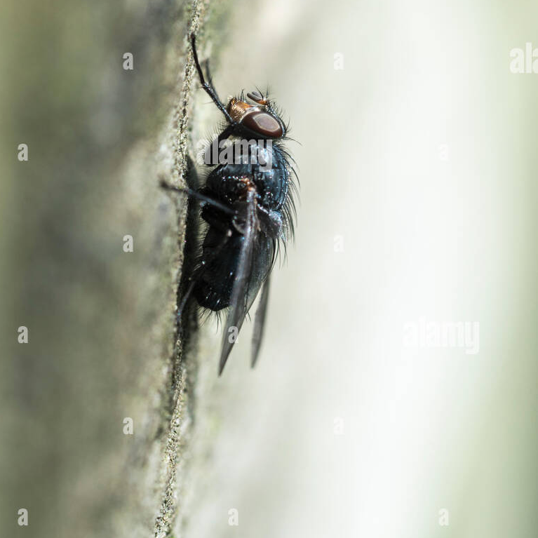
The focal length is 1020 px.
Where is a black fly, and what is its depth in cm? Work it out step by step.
Pixel: (242, 210)
Edges: (222, 370), (250, 92)
Size in the image = √((250 − 222)² + (370 − 92)²) = 279 px
Real size ≈ 1.1 cm
Depth = focal length × real size ÷ size in the image = 1020 × 1.1 ÷ 279 = 4.0 cm
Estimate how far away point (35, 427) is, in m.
0.03
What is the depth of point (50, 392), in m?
0.03
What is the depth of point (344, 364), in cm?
5.6
